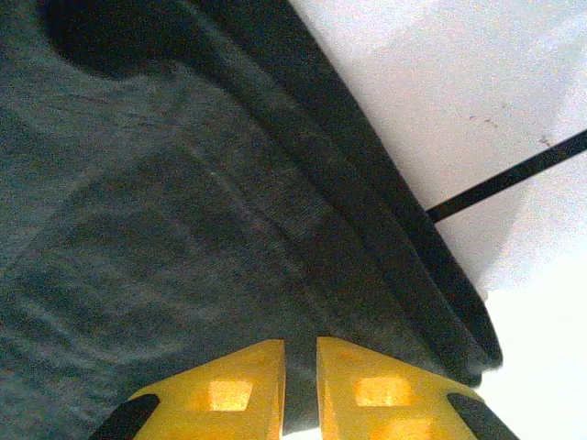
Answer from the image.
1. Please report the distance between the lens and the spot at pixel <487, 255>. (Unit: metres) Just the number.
0.088
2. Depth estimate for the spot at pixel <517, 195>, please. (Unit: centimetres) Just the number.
8.2
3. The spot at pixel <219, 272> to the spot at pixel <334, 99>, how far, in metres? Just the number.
0.059
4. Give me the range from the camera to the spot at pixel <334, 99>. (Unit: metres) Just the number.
0.084
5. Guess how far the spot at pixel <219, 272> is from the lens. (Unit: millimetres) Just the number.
108
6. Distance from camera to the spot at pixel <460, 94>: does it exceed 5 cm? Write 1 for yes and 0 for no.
1
